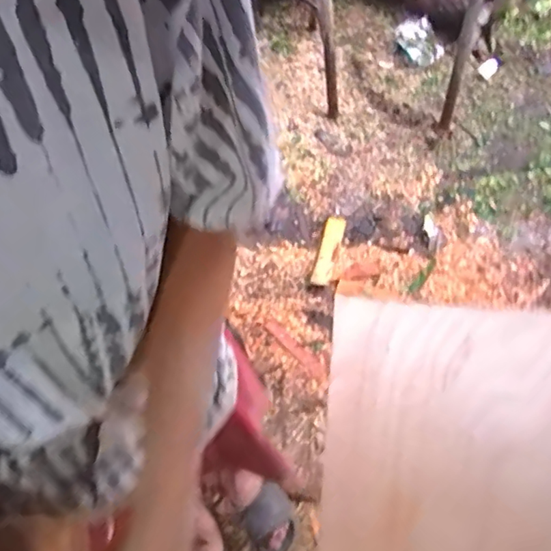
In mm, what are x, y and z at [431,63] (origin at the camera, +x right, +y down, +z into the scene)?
(703, -959, 2302)

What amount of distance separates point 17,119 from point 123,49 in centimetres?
5.3

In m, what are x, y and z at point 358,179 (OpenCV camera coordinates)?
(0.329, -0.376, 2.049)

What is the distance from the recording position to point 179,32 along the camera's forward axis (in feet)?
0.771

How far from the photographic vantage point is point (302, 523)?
4.298ft

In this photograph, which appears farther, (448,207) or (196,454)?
(448,207)

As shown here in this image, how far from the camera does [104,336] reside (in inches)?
14.50

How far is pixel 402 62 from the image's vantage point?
2.401 m

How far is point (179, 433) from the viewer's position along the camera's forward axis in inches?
14.28

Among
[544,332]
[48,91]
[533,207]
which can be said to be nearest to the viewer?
[48,91]

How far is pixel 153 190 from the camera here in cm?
30.4

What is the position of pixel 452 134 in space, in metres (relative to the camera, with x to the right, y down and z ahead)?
(0.733, -0.586, 2.118)

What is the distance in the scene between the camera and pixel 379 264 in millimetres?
1872

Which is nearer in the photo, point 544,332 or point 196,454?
point 196,454

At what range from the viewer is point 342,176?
2045 millimetres

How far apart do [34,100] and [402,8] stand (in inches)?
101.77

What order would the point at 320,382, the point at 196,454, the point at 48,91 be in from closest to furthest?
1. the point at 48,91
2. the point at 196,454
3. the point at 320,382

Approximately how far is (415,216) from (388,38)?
1.048m

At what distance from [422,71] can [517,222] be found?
89.0 cm

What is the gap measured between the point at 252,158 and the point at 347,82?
223.7cm

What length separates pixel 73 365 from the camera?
0.381 m

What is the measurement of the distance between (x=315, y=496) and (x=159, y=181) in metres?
1.142

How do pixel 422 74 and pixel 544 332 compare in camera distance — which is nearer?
pixel 544 332
